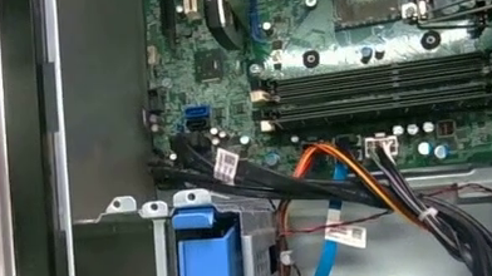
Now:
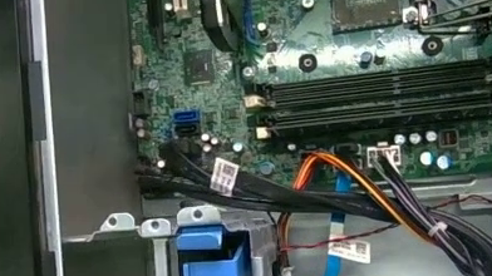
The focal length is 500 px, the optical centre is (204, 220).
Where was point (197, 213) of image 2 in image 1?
[191, 196]
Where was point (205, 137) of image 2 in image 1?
[213, 131]
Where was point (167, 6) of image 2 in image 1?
[178, 9]
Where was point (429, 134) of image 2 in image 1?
[427, 125]
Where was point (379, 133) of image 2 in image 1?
[378, 125]
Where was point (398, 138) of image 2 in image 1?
[396, 129]
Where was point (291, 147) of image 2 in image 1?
[294, 139]
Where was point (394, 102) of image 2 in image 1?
[393, 94]
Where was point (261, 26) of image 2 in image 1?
[267, 26]
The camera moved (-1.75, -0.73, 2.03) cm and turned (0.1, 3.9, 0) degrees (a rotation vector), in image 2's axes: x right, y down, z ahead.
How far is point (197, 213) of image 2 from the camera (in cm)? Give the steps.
Match in image 1: (191, 196)
Lens distortion: small
Corrected for the turn = (191, 196) rotated by (-0.1, -3.9, 0) degrees = (157, 197)
Disparity in x = 157 - 197 = -40 px
Pixels from centre = 157 - 204 = -47 px
Depth = (focal length × move right - pixels from centre × move ahead) / disparity = (500 × (-1.75) - (-47) × 2.03) / (-40) = (-875 - (-95.41)) / (-40) = -779.59 / (-40) = 19.5 cm
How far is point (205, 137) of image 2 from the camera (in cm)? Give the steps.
Match in image 1: (213, 131)
Lens distortion: small
Corrected for the turn = (213, 131) rotated by (-0.1, -3.9, 0) degrees = (179, 132)
Disparity in x = 179 - 205 = -26 px
Pixels from centre = 179 - 204 = -25 px
Depth = (focal length × move right - pixels from centre × move ahead) / disparity = (500 × (-1.75) - (-25) × 2.03) / (-26) = (-875 - (-50.75)) / (-26) = -824.25 / (-26) = 31.7 cm
